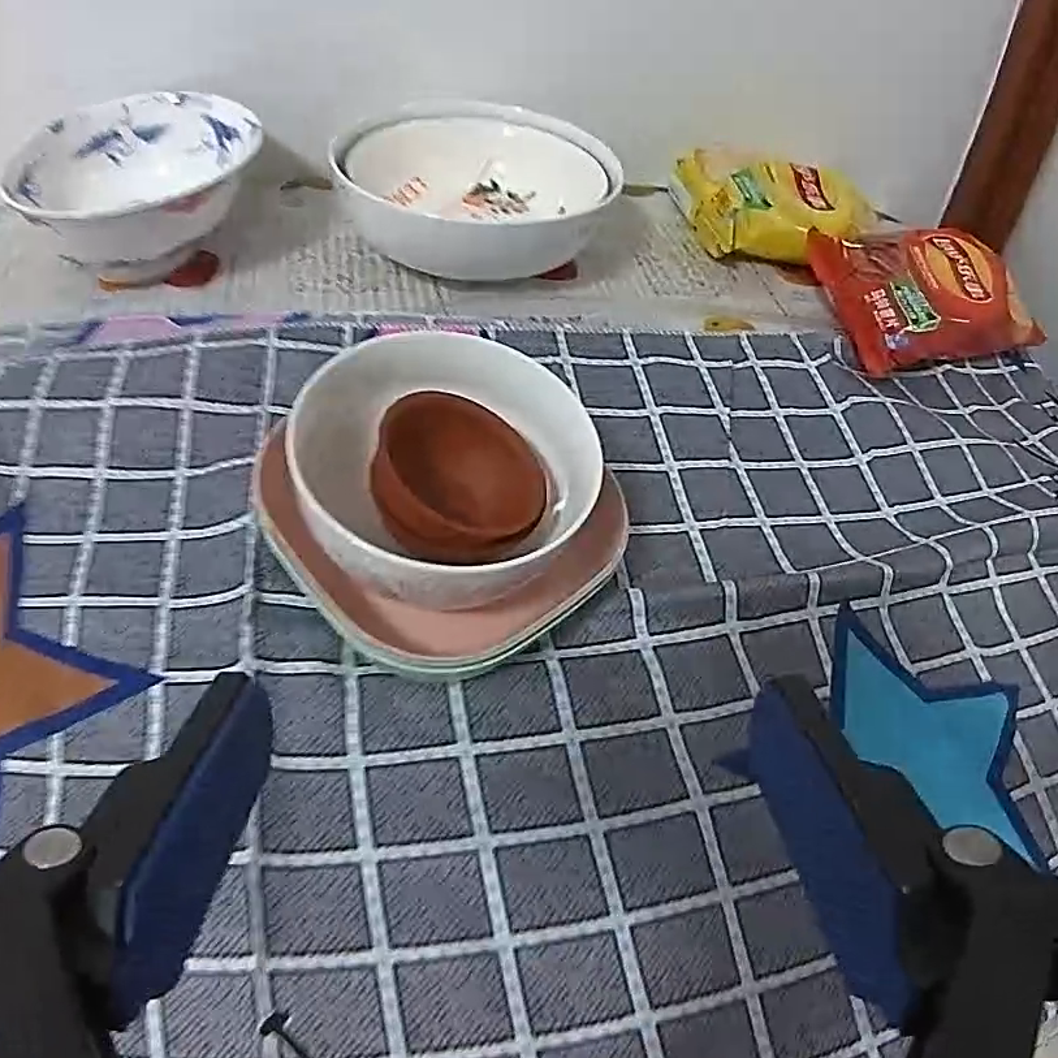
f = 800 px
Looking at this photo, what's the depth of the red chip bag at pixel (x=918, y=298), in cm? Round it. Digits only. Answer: 49
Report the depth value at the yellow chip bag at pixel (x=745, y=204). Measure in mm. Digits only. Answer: 547
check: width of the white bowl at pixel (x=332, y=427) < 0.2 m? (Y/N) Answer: Y.
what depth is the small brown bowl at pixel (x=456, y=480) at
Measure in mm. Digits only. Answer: 324
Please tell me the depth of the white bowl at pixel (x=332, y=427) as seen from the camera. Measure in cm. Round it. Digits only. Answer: 31
